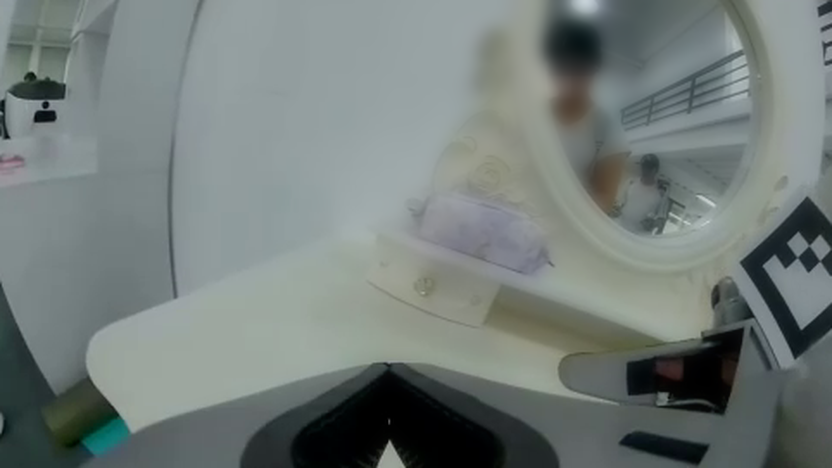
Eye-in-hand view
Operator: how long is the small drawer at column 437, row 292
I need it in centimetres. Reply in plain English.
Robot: Around 16.1 cm long.
